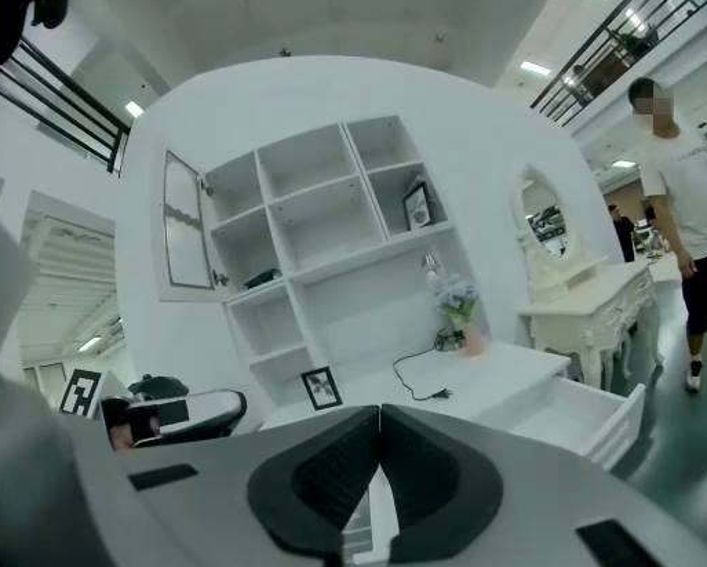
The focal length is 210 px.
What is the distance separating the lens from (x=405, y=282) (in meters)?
0.988

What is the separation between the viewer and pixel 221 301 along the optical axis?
750 mm

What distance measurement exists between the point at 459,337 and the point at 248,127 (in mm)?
1691

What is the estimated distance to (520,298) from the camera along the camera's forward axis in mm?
959

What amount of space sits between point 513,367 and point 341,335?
28.27 inches

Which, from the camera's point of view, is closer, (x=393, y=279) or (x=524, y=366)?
(x=524, y=366)

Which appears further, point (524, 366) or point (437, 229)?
point (437, 229)

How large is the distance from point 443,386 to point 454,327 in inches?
13.95

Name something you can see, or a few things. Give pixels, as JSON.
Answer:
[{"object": "open drawer", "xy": [582, 414]}]

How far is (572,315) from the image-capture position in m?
0.604

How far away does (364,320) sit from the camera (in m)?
0.969

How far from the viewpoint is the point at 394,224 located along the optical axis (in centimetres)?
97.7

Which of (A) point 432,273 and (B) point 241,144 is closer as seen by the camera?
(A) point 432,273

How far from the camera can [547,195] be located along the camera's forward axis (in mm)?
1033

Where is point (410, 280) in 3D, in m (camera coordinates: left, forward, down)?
(-0.274, 0.988, -0.016)

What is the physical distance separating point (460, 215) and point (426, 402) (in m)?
0.949

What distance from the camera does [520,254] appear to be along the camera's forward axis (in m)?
0.982

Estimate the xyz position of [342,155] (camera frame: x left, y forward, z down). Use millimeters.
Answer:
(72, 1041, -684)
